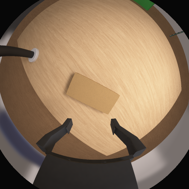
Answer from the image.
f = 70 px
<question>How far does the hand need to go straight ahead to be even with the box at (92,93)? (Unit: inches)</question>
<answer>6.2in.</answer>
